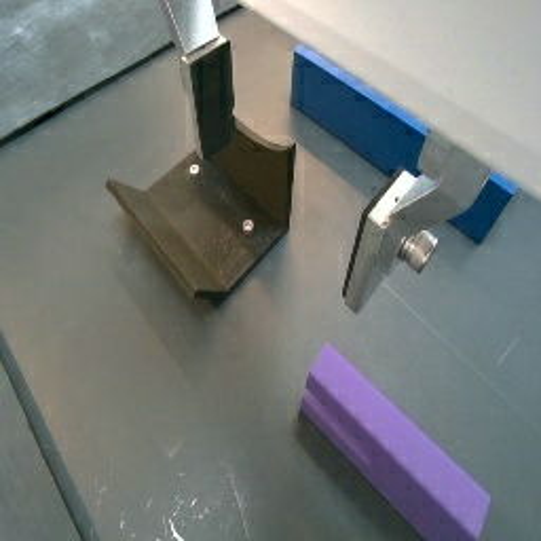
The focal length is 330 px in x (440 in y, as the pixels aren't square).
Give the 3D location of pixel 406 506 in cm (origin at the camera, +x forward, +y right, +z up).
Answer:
(19.0, 8.3, -10.3)

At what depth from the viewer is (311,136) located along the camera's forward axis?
361mm

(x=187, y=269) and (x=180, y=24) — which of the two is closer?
(x=180, y=24)

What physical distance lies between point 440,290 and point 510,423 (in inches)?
3.41

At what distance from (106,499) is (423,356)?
0.24 meters

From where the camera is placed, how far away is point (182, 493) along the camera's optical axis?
8.32 inches

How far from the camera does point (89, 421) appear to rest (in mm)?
230

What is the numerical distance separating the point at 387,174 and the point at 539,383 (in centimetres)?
18.2

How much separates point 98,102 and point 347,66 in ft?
1.28

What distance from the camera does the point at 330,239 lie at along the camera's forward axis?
0.30 m

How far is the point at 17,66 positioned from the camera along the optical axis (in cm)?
35.1

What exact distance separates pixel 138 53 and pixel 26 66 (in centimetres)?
12.0

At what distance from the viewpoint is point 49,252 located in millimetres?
292

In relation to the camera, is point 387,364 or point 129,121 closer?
point 387,364

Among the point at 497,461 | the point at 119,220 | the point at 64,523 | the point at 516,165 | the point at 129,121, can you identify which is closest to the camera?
the point at 516,165

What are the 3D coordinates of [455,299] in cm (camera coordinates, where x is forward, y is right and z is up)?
(27.4, 16.0, -1.8)

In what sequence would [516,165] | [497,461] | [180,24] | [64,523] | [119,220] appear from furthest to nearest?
[119,220] → [497,461] → [64,523] → [180,24] → [516,165]

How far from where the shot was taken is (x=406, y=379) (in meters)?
0.24

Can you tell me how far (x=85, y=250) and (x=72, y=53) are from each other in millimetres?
200

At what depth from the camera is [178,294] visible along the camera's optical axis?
0.27m

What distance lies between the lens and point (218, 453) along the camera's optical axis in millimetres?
222

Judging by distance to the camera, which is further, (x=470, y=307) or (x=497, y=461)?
(x=470, y=307)

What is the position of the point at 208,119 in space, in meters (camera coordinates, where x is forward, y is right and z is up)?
(0.156, -0.027, 0.054)
